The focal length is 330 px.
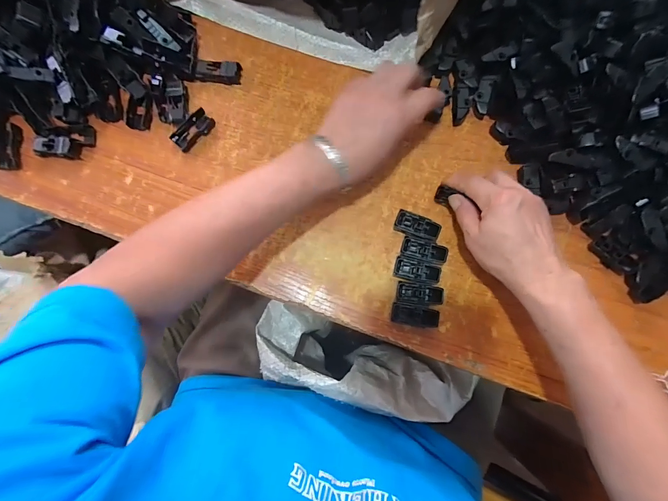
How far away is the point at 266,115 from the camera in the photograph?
40.8 centimetres

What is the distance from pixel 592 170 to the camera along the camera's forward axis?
0.35 meters

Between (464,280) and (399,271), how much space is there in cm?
7.6

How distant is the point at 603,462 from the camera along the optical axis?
25.8cm

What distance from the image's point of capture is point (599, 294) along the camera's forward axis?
14.73 inches

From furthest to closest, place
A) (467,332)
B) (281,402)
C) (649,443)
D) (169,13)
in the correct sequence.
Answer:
(169,13) → (467,332) → (281,402) → (649,443)

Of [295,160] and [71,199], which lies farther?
[71,199]

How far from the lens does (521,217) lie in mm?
294

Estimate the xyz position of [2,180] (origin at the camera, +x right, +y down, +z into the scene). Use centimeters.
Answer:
(-40.5, -8.5, 40.5)

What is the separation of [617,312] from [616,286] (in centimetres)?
2.9

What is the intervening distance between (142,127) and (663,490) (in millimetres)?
588

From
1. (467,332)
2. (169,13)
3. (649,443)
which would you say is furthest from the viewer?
(169,13)

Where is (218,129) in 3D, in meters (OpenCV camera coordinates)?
(-0.142, -0.149, 0.406)

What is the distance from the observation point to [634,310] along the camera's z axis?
363mm

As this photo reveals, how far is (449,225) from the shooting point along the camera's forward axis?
1.251 feet

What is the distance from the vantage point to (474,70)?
0.39 meters

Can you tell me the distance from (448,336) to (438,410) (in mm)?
116

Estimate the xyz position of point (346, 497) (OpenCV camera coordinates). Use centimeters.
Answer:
(1.0, 18.6, 24.9)

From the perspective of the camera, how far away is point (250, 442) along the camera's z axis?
0.25 m

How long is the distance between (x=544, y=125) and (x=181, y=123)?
41.5 centimetres

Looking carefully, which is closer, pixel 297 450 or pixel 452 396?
pixel 297 450

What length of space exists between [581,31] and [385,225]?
292 millimetres

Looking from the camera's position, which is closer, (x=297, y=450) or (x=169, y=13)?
(x=297, y=450)
